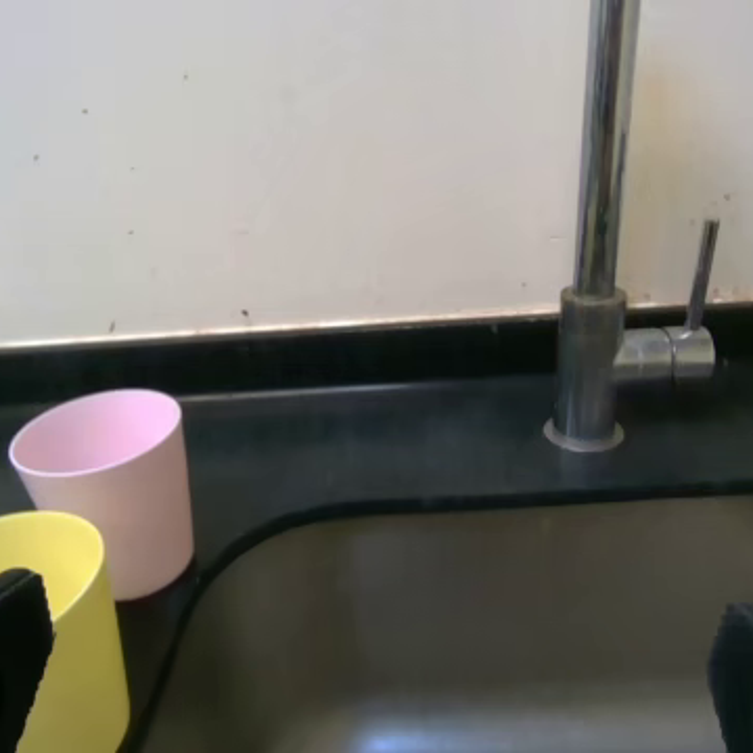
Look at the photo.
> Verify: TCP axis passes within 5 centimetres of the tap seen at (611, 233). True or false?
false
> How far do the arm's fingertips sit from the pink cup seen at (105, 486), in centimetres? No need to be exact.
about 22 centimetres
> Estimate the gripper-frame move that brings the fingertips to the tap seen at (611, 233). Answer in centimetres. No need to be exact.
12 centimetres right; 3 centimetres down; 30 centimetres forward
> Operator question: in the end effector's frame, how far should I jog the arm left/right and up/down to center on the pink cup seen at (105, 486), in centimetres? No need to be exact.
12 centimetres left; 10 centimetres down
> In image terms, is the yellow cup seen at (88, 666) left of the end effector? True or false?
true
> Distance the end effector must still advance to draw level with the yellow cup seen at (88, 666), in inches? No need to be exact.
about 3 inches
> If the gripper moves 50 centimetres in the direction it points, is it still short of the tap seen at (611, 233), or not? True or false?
false
